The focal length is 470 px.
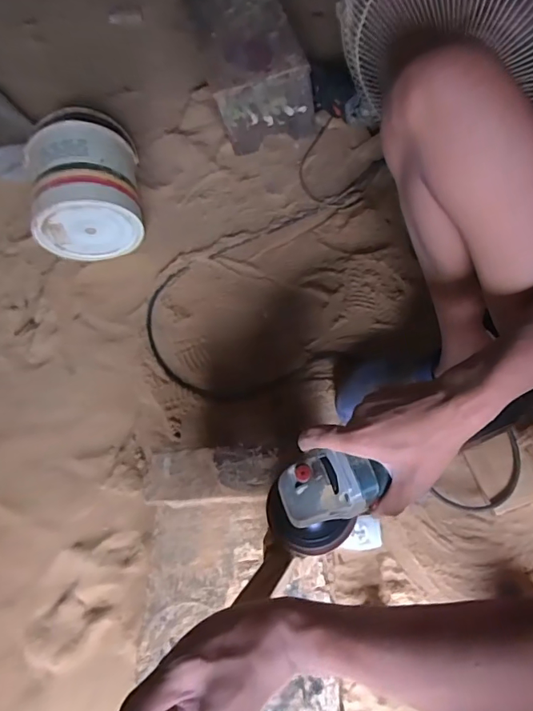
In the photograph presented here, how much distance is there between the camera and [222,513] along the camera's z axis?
57.8cm

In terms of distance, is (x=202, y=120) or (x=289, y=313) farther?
(x=202, y=120)

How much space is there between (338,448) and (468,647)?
0.170 metres

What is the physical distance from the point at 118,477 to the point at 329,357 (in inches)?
14.91

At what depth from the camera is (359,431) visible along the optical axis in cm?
39.5

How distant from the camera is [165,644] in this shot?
0.532m

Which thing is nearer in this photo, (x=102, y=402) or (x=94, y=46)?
(x=102, y=402)

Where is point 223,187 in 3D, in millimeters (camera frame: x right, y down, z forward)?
(-75, -360, 998)

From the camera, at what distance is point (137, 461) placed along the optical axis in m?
0.794

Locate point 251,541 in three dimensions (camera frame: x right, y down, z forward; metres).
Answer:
(-0.007, 0.210, 0.559)

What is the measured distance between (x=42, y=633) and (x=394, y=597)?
482 mm

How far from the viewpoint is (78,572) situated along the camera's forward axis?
0.750 m

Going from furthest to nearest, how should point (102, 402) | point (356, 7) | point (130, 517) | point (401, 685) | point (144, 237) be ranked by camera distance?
point (144, 237) → point (102, 402) → point (130, 517) → point (356, 7) → point (401, 685)

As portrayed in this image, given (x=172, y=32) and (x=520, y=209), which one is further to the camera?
(x=172, y=32)

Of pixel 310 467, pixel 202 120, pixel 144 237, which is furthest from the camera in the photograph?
pixel 202 120

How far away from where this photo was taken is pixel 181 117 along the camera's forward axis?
3.558 feet

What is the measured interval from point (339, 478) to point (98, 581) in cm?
48.9

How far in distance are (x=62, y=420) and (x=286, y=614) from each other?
2.025ft

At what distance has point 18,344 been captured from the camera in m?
0.944

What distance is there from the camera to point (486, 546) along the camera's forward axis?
628mm

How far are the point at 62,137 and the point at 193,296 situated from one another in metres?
0.352

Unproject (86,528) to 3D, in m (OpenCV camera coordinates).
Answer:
(-0.252, 0.253, 0.771)

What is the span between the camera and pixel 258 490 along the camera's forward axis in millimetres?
569
